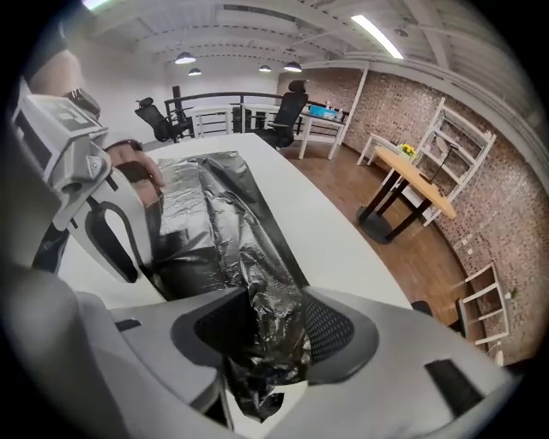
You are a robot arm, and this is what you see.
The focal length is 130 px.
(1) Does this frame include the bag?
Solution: yes
